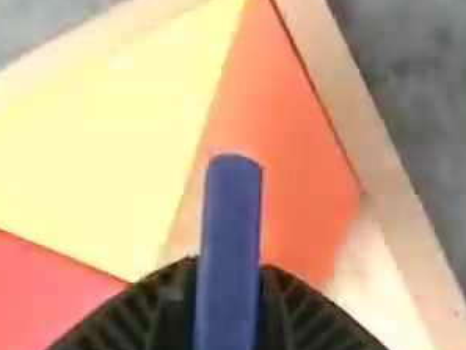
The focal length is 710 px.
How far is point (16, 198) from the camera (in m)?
0.161
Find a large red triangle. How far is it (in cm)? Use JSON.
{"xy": [5, 294], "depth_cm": 16.3}
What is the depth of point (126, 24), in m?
0.154
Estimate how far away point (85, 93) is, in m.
0.156
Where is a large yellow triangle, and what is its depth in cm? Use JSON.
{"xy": [79, 168], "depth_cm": 15.7}
